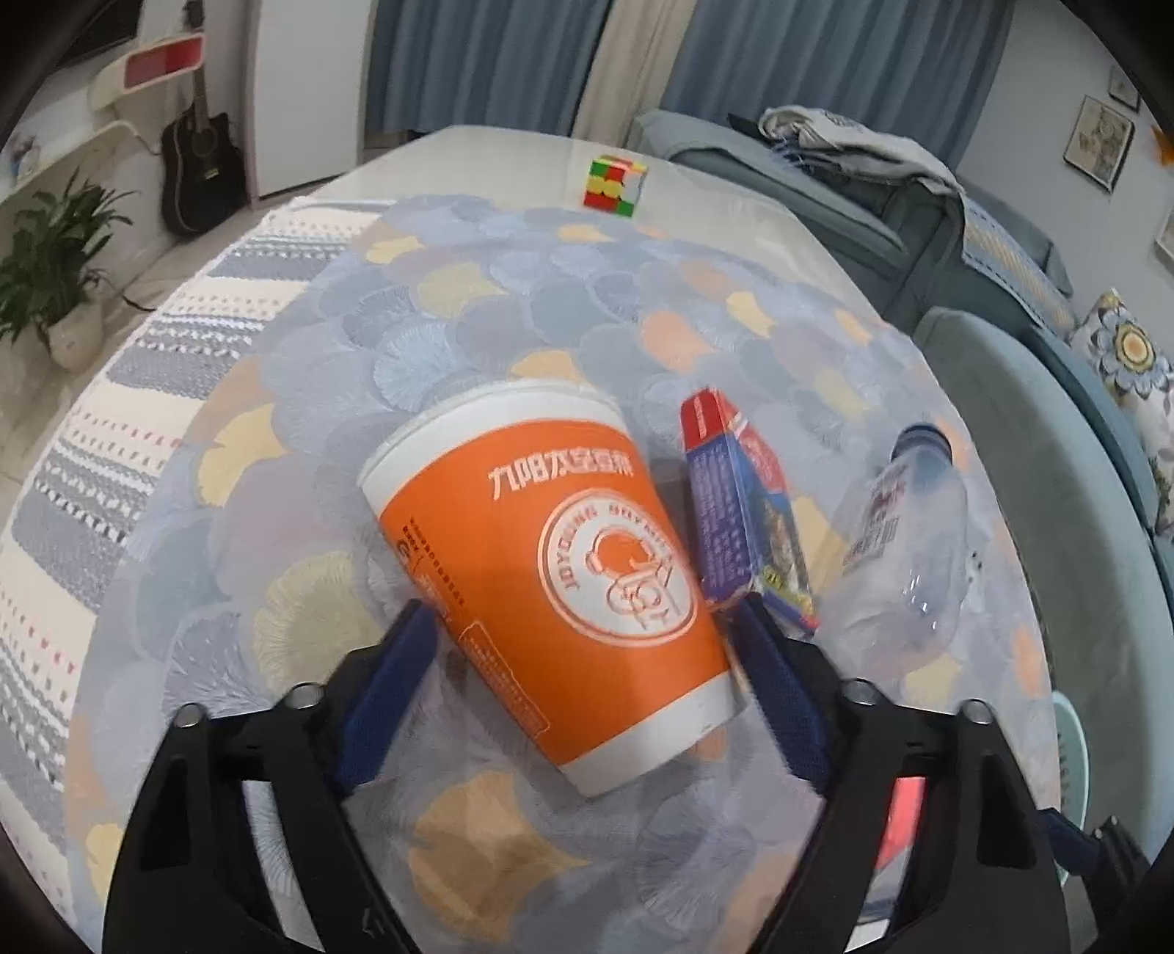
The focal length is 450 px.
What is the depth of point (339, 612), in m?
0.13
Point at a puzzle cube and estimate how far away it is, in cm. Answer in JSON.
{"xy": [613, 180], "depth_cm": 39.2}
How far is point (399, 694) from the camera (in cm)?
8.2
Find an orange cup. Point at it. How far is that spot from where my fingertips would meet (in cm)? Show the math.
Where the fingertips would meet: at (586, 603), depth ≈ 13.1 cm
Orange cup: at (515, 498), depth ≈ 11.3 cm
Forward = object depth − fingertip depth = 11.3 − 13.1 = -1.8 cm
Right of the fingertips ≈ -1.8 cm
Down from the fingertips ≈ -3.1 cm
Straight-line distance = √(forward² + right² + down²) = √((-1.8)² + (-1.8)² + (-3.1)²) = 4.0 cm
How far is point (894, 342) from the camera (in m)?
0.39
